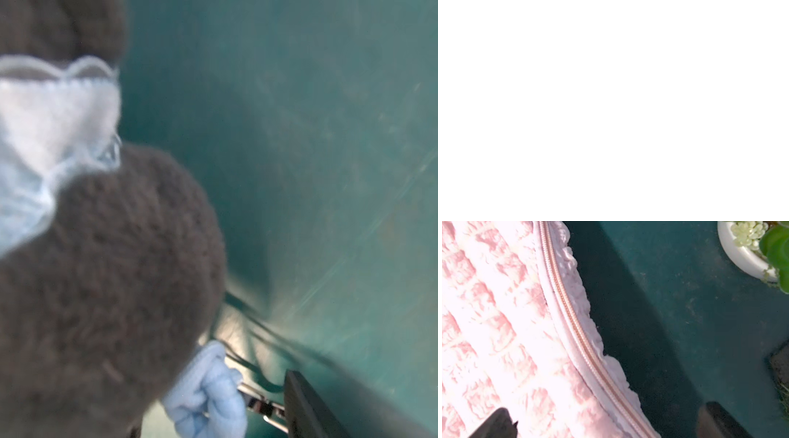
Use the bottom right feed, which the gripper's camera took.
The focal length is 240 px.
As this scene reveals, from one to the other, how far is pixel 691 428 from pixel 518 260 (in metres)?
0.160

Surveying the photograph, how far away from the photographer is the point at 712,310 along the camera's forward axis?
0.184m

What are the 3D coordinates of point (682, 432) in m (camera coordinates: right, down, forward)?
(0.047, 0.067, 0.191)

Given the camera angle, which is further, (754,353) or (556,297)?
(754,353)

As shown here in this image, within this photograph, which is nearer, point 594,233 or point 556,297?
point 556,297

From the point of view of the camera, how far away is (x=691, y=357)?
7.38 inches

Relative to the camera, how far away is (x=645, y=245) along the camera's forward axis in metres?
0.186

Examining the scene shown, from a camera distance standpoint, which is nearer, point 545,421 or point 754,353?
point 545,421

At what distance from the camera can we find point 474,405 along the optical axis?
0.141 m

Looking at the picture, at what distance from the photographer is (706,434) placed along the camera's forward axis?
8.9 centimetres

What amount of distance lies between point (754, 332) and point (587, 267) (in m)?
0.130

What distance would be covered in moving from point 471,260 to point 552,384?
0.087 m

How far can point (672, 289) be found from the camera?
0.186 meters

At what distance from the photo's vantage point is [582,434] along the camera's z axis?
13.3 cm

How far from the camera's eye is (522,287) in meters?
0.133

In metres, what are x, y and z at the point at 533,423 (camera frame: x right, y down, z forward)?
(-0.044, 0.046, 0.136)

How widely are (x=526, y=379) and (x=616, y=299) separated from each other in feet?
0.291

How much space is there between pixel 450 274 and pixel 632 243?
12.9cm

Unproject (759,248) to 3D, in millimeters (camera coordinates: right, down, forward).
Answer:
(80, -43, 136)

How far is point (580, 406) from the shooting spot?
0.132 m

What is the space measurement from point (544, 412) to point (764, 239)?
147 mm
